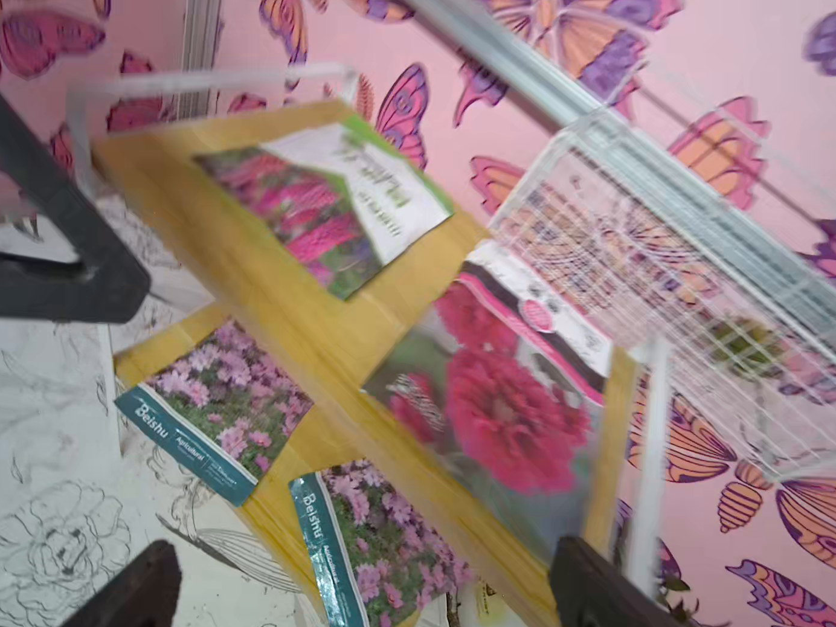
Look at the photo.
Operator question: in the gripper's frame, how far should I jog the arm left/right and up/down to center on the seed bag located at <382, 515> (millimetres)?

11 millimetres to the right / 175 millimetres down

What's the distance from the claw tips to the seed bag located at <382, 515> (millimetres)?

240 millimetres

